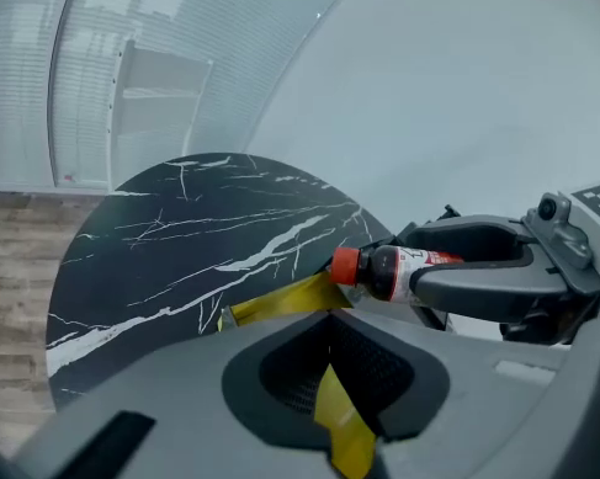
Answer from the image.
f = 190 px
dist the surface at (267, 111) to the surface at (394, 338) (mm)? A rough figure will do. Around 1251 mm.
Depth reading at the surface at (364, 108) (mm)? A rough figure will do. Around 702 mm.
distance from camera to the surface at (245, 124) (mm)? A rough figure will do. Around 939 mm.
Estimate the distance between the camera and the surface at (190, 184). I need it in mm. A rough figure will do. Around 282 mm.
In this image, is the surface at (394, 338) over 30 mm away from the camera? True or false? True.
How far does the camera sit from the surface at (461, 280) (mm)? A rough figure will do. Around 81 mm.
